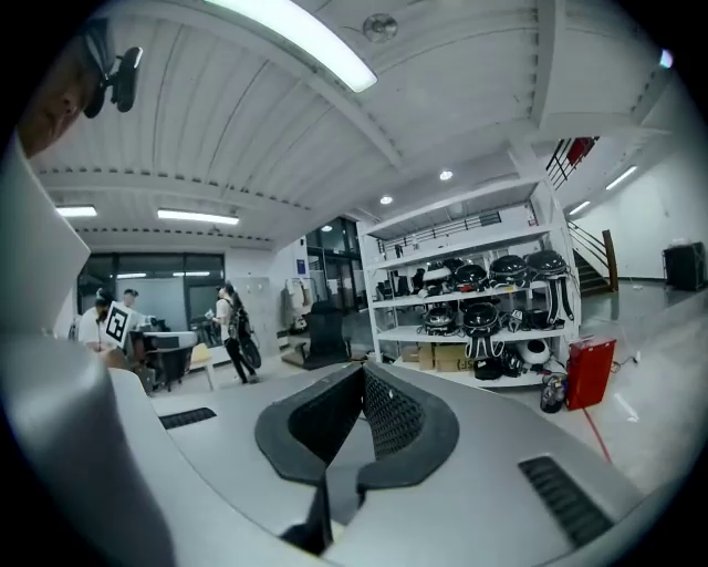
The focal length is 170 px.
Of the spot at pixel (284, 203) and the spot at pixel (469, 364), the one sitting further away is the spot at pixel (284, 203).
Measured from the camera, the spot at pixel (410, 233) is 7 feet away.
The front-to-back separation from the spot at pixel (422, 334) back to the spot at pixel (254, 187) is 1 foot.
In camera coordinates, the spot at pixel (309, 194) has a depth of 8 feet.
